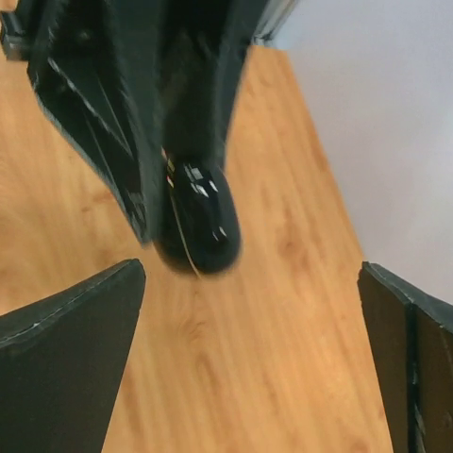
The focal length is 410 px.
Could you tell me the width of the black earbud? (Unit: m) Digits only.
0.029
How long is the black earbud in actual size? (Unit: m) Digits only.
0.044
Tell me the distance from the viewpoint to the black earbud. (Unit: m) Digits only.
0.158
